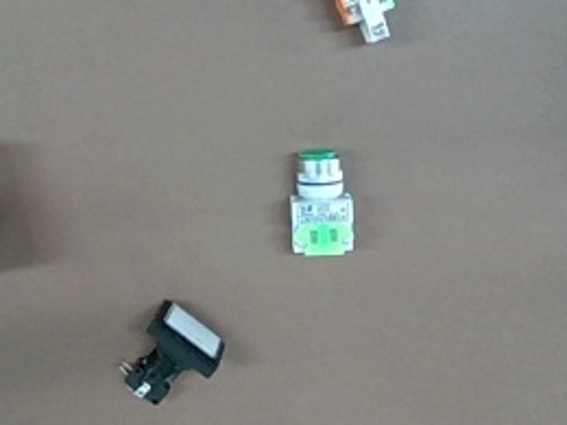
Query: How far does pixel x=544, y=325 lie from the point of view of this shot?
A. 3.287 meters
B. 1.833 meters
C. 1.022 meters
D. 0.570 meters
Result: D
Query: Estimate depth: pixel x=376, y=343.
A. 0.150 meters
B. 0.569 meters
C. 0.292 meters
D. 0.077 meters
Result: B
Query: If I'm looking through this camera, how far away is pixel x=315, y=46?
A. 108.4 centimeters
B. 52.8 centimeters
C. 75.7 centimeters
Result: B
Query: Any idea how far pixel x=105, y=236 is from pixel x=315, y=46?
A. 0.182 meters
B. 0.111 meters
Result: A
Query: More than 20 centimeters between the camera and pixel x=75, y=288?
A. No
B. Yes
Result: B
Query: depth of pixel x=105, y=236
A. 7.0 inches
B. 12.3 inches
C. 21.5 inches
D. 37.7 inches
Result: C
